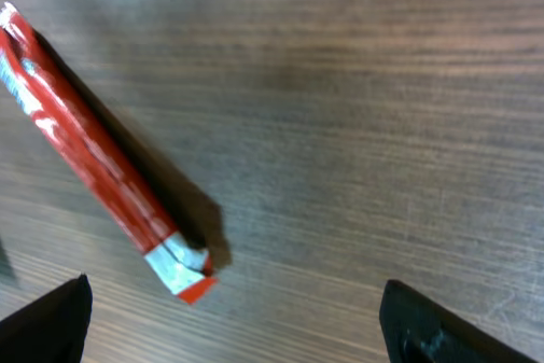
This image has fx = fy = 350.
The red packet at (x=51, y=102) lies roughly 115 mm from the fingertips.
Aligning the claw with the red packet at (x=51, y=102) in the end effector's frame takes 80 mm left and 35 mm up.
